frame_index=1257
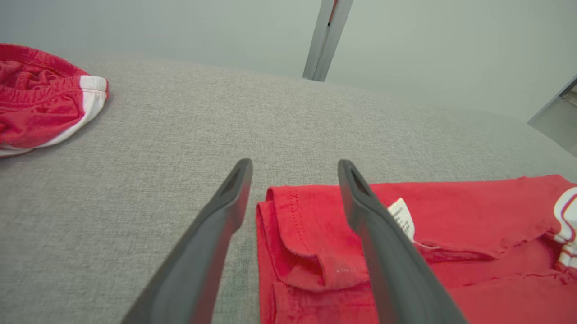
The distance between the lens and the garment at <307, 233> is fifteen centimetres.
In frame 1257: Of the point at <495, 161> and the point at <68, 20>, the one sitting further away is the point at <68, 20>.
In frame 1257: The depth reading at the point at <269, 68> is sixty-four centimetres.
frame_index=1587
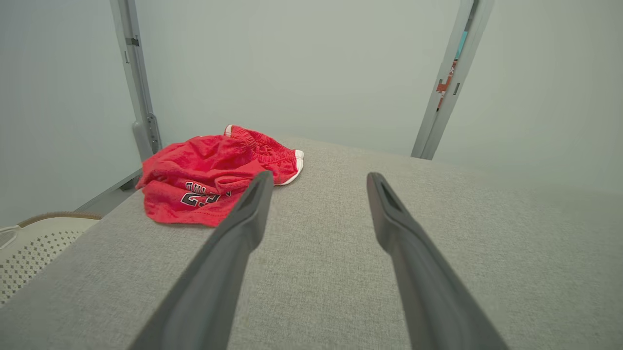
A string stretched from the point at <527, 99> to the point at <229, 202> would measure eighty-five centimetres.
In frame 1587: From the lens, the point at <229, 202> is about twenty-eight centimetres away.
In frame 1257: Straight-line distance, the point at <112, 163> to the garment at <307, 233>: sixteen centimetres.
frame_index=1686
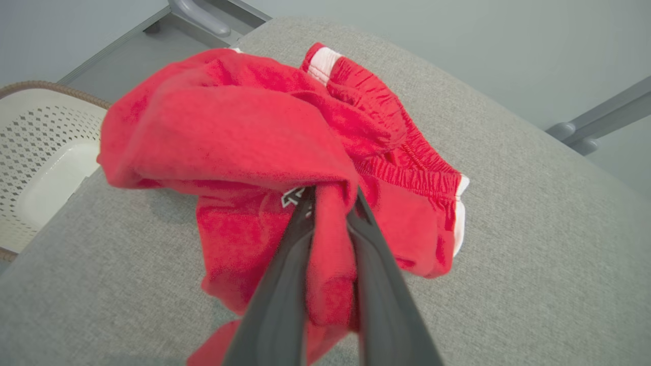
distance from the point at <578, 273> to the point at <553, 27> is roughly forty-two centimetres
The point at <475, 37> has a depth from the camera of forty-six centimetres.
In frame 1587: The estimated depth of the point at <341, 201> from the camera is thirty-two centimetres.
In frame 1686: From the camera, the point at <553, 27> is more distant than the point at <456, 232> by twenty-four centimetres.
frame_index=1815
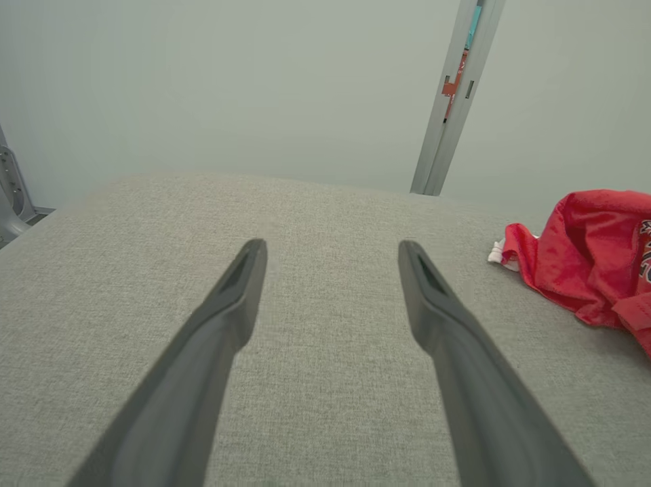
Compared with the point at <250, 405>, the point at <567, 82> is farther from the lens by forty-five centimetres.
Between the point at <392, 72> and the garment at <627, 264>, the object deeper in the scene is the point at <392, 72>.
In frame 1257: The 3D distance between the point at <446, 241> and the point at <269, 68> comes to sixty centimetres.
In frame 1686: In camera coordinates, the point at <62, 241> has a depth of fifteen centimetres.
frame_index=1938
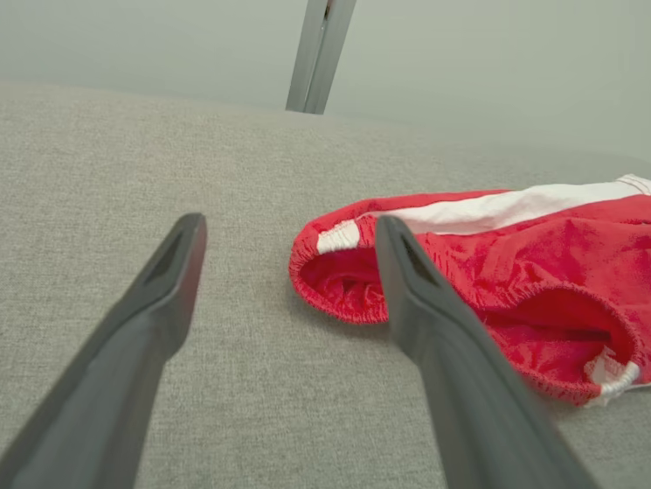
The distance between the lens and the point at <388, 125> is forty-eight centimetres.
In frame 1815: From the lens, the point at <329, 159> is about seventy-five centimetres away.
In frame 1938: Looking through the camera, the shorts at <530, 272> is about twenty-seven centimetres away.
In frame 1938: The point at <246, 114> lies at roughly forty-two centimetres from the camera.
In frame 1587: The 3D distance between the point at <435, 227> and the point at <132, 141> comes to ninety-three centimetres.
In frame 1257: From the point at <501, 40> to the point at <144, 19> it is one hundred two centimetres.
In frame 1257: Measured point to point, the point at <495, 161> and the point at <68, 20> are ninety-two centimetres apart.
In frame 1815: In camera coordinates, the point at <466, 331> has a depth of seven centimetres.
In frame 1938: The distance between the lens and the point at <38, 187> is twenty-five centimetres.
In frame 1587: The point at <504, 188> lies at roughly forty-one centimetres from the camera.
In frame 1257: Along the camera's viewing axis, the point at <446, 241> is eighteen centimetres out.
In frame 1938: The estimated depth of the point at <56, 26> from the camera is fifty-eight centimetres.
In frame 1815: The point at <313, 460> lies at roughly eighteen centimetres from the camera.
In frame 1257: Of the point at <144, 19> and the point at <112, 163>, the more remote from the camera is the point at <144, 19>.
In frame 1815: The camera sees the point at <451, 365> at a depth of seven centimetres.
